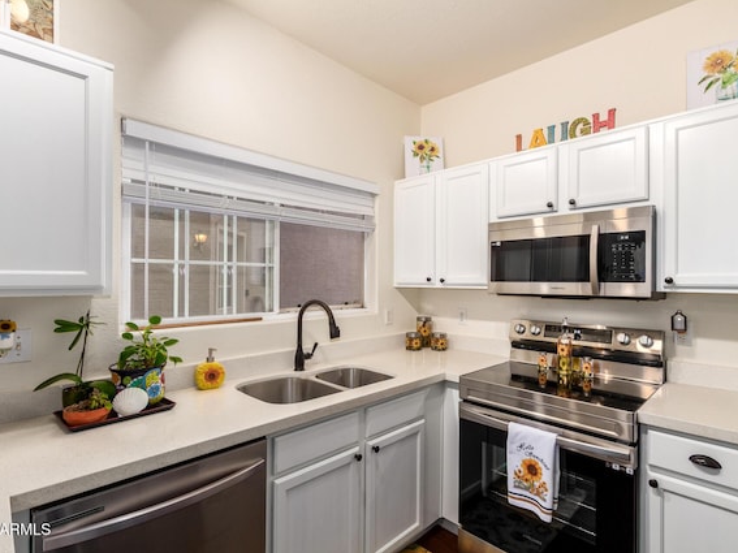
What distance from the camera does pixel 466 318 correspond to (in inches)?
110

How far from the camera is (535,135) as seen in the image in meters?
2.22

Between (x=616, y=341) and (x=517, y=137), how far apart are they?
1.24m

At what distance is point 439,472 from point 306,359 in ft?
3.10

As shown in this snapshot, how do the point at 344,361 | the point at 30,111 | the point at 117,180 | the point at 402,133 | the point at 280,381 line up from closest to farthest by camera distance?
the point at 30,111 < the point at 117,180 < the point at 280,381 < the point at 344,361 < the point at 402,133

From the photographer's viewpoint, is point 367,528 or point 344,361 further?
point 344,361

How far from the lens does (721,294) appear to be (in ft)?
5.95

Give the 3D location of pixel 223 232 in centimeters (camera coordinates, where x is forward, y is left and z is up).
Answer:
(208, 74, 23)

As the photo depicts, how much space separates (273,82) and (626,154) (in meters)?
1.78

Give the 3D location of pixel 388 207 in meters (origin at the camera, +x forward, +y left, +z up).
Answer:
(2.84, -0.14, 0.48)

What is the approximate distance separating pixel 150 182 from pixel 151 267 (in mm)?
374

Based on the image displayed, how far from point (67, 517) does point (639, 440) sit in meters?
1.84

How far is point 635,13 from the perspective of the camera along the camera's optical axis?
1994mm

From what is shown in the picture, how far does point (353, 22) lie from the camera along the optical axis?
2103 millimetres

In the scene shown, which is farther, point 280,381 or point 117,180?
point 280,381

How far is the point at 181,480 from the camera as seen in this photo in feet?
3.96

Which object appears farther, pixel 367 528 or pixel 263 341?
pixel 263 341

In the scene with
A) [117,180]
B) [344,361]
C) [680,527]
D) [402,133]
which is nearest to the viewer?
[680,527]

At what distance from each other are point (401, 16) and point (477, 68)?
716 mm

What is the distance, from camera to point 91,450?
117 cm

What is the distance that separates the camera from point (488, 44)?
89.7 inches

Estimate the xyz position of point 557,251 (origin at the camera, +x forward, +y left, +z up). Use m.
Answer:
(2.01, -0.94, 0.12)

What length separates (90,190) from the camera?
1279 mm
